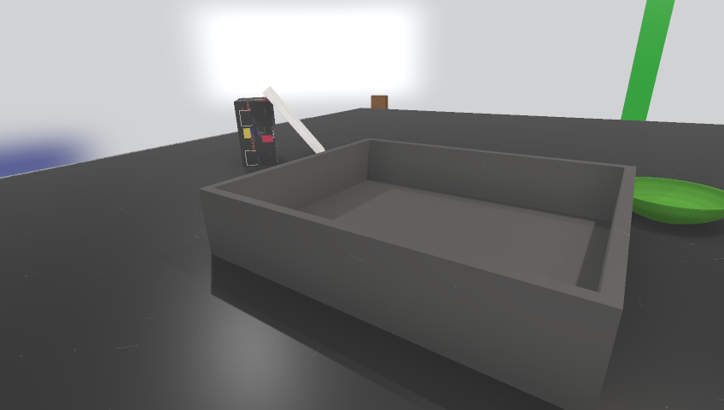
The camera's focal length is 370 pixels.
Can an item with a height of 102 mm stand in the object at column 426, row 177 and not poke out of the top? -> No.
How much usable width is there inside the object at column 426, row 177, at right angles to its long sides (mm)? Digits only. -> 226
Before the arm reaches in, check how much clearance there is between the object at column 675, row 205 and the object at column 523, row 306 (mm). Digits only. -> 17
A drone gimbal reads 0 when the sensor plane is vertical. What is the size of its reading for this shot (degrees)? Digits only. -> 21
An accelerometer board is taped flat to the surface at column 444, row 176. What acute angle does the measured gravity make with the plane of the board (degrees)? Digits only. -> 0
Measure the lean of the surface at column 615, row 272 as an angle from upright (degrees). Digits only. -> 90
